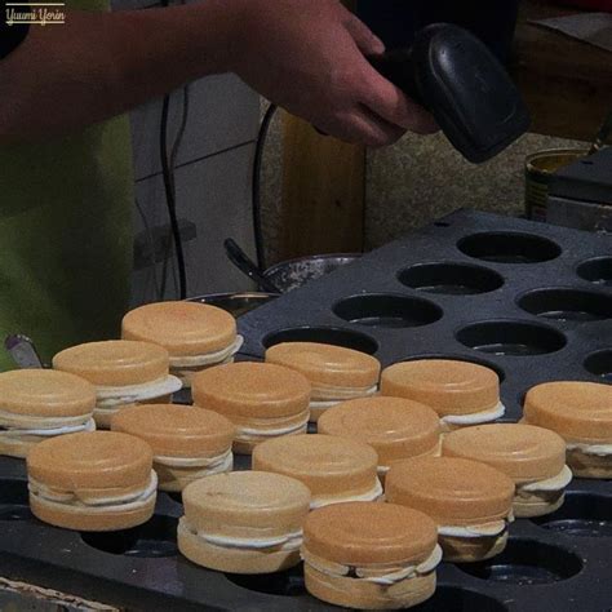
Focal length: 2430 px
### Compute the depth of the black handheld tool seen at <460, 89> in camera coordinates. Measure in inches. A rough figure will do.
Approximately 66 in.

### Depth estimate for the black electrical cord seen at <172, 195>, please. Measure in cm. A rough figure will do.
Roughly 240 cm.

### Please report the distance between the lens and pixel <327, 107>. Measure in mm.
Approximately 1766 mm.

